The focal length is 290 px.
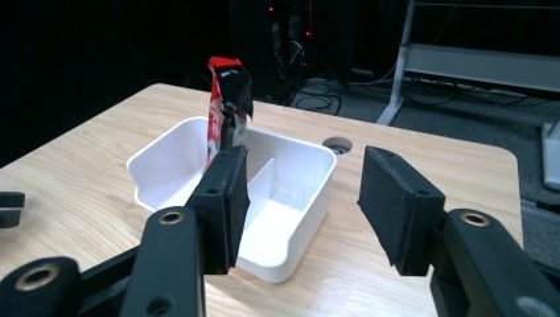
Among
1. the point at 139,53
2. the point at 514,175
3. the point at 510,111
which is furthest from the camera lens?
the point at 510,111

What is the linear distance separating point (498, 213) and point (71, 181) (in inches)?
24.97

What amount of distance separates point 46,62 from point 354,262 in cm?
131.5

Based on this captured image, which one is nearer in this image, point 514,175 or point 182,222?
point 182,222

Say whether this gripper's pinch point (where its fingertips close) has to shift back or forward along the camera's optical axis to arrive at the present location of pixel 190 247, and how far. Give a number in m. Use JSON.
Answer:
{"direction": "back", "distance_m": 0.053}

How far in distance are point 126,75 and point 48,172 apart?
1013 mm

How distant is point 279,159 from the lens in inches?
14.95

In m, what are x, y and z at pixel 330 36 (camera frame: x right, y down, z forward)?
(0.313, -0.742, 1.744)

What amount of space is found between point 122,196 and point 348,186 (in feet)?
1.118

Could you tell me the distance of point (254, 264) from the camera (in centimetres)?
27.8

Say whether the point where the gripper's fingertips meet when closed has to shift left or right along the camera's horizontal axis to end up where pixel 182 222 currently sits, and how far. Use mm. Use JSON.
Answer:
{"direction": "left", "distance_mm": 32}

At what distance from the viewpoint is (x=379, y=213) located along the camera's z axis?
9.1cm

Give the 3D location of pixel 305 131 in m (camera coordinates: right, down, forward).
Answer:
(0.048, -0.049, 0.525)

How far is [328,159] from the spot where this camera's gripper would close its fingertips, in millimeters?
224

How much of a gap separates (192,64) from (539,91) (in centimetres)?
199.3

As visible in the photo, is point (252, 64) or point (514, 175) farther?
point (252, 64)

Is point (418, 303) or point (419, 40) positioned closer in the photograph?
point (418, 303)

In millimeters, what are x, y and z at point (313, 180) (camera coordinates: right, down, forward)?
(43, 28, 366)

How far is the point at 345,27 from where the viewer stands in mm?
1532

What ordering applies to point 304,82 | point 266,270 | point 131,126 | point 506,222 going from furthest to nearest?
point 304,82 > point 131,126 > point 506,222 > point 266,270

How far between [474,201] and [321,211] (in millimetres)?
204

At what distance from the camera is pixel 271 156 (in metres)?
0.384

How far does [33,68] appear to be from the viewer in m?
1.045

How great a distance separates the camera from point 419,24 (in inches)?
61.98

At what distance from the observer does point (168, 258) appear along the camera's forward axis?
5.6 centimetres

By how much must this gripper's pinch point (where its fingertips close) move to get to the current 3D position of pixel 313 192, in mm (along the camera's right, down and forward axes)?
(36, 38, 264)

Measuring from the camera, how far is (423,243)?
76 mm
